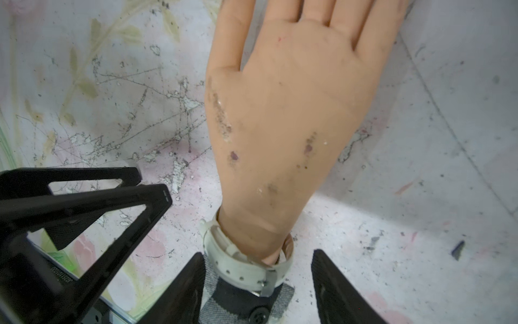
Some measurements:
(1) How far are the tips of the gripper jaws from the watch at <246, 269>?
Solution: 0.8 cm.
